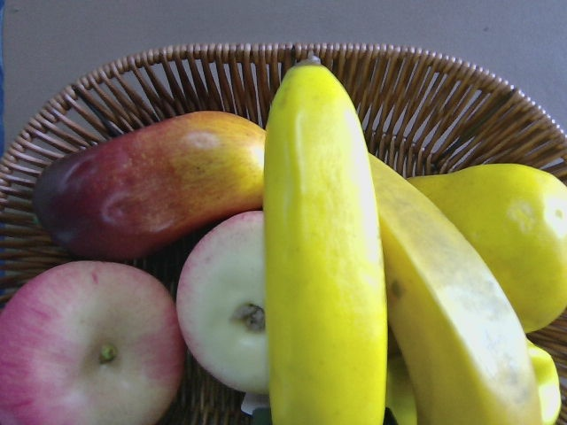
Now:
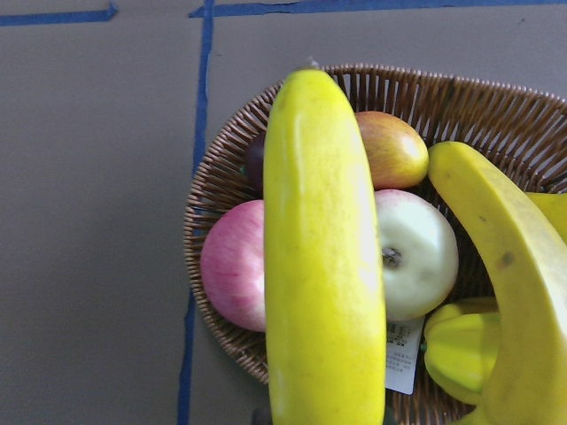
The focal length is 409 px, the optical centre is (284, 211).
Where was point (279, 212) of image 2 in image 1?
moved
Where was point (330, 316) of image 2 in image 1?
moved
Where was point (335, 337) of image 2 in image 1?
moved
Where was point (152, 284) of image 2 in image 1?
out of view
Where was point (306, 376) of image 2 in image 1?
moved
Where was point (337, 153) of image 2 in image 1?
moved
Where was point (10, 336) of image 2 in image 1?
out of view
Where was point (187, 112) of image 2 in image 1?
out of view
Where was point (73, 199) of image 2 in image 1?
out of view
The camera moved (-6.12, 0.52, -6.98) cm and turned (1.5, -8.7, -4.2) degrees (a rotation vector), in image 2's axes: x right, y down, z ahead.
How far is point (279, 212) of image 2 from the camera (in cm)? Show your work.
In image 1: it moved, so can't triangulate
Depth by eye ≈ 11.2 cm
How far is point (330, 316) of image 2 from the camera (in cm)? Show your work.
In image 1: it moved, so can't triangulate
Depth by eye ≈ 10.4 cm
